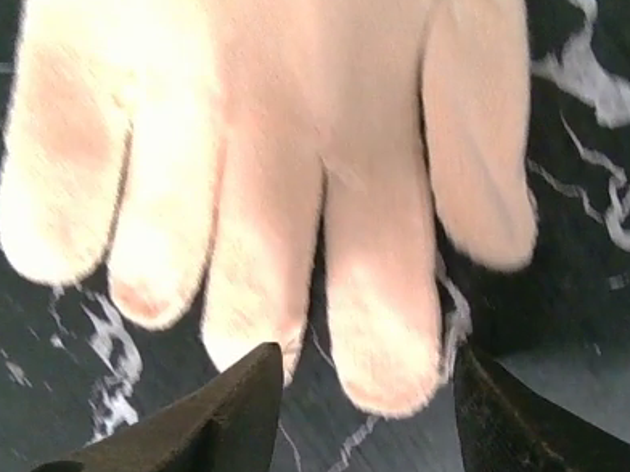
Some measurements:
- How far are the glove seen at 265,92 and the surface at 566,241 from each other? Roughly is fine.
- 8 centimeters.
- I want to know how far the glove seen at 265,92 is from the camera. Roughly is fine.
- 15 centimeters.
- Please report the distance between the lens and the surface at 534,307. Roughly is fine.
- 14 centimeters.
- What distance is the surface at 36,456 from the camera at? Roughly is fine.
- 22 centimeters.
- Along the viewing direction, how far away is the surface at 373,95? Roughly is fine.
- 14 centimeters.
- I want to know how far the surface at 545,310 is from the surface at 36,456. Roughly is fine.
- 18 centimeters.
